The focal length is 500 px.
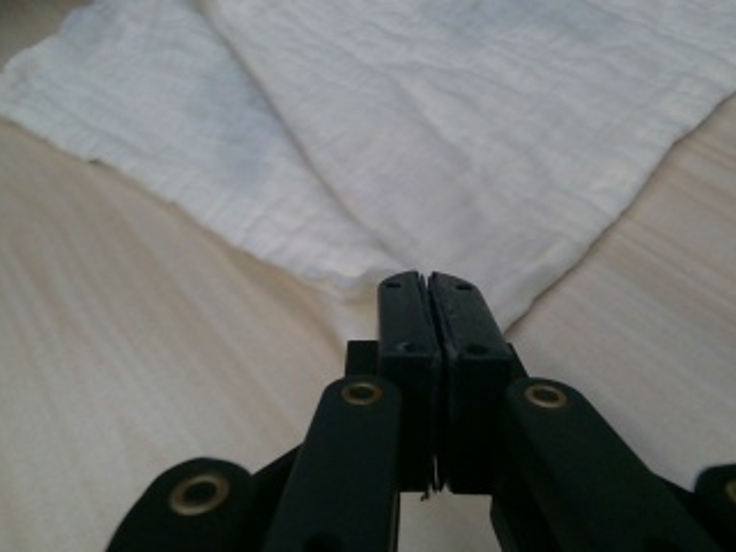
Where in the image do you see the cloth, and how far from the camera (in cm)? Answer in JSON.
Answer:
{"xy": [440, 127], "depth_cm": 19.1}

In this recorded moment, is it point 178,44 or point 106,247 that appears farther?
point 178,44

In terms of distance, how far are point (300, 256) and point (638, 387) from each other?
4.36 inches

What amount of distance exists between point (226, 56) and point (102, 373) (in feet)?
0.50

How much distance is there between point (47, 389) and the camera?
0.544ft

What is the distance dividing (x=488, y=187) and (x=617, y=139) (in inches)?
1.95

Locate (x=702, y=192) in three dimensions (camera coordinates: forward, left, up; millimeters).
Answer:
(161, -109, 27)

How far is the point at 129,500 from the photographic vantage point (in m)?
0.14

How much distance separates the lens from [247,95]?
21.8 cm

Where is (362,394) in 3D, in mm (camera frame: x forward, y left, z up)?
(72, 1, -17)

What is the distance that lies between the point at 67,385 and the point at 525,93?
0.19 metres

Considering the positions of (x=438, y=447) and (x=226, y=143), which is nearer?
(x=438, y=447)

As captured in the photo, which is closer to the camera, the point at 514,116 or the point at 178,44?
the point at 514,116

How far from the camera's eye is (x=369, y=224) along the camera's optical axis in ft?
0.57

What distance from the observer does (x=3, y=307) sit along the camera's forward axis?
0.18 meters

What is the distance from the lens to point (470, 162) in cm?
18.1

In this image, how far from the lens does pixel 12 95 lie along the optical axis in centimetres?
24.8

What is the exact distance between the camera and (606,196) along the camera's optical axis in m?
0.17
